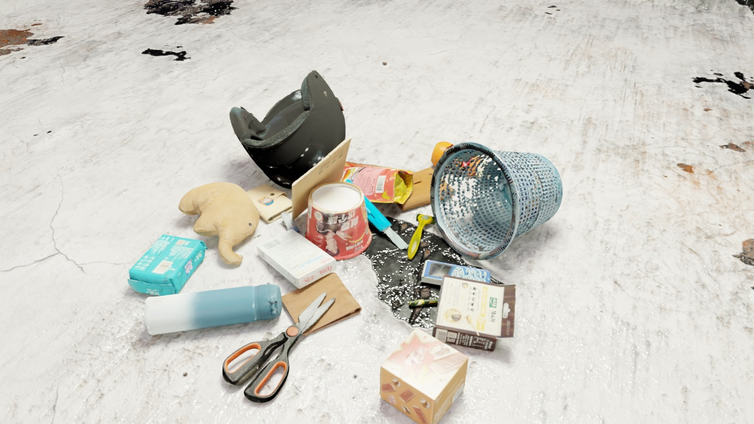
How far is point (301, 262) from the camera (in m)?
1.013
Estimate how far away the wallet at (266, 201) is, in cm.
119.3
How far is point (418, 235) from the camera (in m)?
1.085
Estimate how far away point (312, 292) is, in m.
0.944
